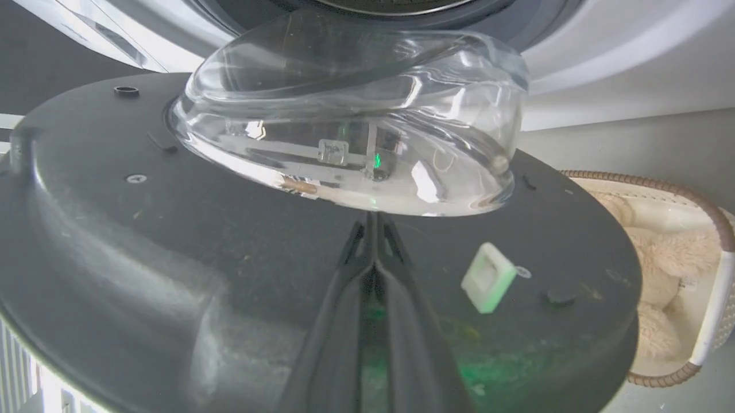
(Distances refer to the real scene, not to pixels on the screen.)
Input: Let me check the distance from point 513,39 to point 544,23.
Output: 4.1cm
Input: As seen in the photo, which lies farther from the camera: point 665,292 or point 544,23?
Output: point 665,292
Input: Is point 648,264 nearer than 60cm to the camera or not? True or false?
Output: true
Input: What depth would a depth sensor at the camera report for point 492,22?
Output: 31.5cm
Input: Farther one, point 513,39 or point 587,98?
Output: point 587,98
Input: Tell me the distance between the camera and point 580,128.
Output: 54.4cm
